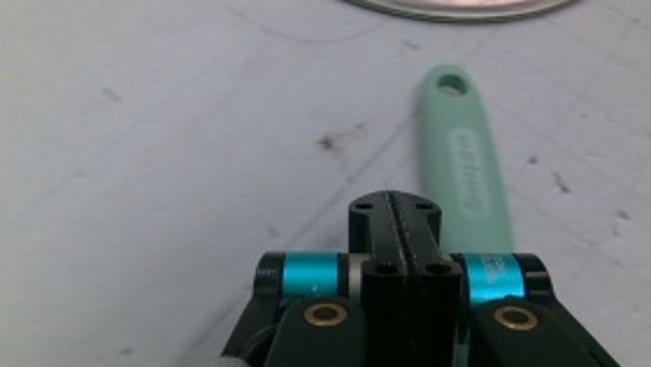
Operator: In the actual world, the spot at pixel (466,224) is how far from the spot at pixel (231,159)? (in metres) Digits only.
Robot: 0.057
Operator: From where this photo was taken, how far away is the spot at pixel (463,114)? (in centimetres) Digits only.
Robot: 12.8
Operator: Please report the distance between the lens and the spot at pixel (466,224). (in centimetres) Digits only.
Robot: 9.9
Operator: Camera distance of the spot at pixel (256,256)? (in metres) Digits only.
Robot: 0.110
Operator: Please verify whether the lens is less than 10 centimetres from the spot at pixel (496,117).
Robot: nope
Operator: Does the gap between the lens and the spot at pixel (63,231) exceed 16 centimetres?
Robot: nope
